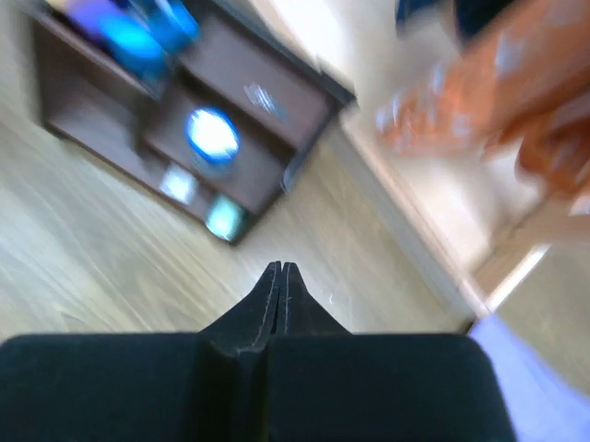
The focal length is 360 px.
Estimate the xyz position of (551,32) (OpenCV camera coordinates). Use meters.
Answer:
(0.129, -0.097, 0.182)

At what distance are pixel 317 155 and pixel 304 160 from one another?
0.149 metres

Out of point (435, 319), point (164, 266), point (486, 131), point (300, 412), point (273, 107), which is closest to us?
point (300, 412)

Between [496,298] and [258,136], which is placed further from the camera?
[496,298]

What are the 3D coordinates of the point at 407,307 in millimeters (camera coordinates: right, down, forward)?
(122, 93, 399)

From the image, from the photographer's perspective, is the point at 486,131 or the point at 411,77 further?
the point at 411,77

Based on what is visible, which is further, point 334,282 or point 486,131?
point 334,282

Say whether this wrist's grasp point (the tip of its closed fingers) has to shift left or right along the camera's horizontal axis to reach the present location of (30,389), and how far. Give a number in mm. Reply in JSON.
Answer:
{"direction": "left", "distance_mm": 17}

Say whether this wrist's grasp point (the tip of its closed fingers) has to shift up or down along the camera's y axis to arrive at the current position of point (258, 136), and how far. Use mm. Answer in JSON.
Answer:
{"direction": "up", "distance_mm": 84}

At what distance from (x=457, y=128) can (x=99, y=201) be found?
1.022ft

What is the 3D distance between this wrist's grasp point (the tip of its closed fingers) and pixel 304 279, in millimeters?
225

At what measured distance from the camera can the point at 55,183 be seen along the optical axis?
1.036 feet

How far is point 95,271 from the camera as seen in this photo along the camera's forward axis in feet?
1.049

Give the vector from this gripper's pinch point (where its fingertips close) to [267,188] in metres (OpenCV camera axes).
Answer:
(-0.017, -0.046, 0.128)

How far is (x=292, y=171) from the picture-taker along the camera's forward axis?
23.4 centimetres

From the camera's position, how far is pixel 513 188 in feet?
1.450

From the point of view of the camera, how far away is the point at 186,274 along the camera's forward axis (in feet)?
1.116

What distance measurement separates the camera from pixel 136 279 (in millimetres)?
328

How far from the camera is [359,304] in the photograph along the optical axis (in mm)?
384

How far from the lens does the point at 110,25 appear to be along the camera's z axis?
7.58 inches

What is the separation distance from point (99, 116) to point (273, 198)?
16.2cm

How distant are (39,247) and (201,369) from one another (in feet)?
1.144

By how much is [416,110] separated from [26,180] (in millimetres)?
331

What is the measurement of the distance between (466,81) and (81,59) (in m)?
0.243

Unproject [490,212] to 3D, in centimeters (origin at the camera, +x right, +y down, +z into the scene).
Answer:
(23.2, -1.3, 43.1)

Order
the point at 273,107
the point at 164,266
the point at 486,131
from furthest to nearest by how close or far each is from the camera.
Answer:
the point at 164,266
the point at 486,131
the point at 273,107

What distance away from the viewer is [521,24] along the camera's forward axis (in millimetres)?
188
